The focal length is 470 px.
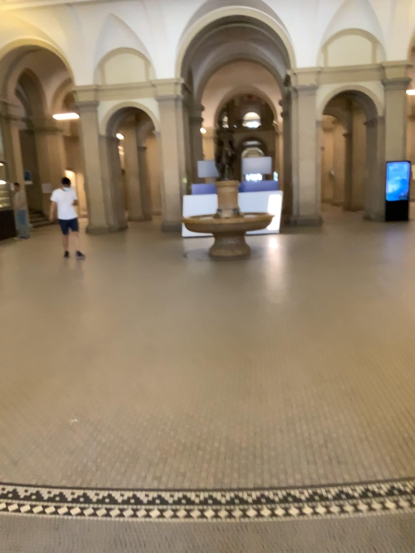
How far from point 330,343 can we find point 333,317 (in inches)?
30.3

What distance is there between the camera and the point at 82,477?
7.84 feet

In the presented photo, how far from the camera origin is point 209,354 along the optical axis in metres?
4.02

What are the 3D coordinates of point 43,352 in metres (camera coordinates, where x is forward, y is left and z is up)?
(4.25, 1.50, -0.70)

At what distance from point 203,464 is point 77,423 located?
0.94m

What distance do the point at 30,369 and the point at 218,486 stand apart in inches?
87.6

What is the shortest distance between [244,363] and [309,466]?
146 cm

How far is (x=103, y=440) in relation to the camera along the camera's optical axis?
272 cm

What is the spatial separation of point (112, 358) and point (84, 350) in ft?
1.29

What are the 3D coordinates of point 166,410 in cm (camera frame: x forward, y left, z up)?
(306, 27, -89)

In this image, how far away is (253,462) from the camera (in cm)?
244

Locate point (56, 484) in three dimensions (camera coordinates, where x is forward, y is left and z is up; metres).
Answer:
(2.35, 0.77, -1.06)

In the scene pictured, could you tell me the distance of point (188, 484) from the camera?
7.49ft

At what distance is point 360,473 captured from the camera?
2.31 metres

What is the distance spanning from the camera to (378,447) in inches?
99.1

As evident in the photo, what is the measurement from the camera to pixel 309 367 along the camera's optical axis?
3643 mm

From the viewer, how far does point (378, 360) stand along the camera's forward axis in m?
3.69
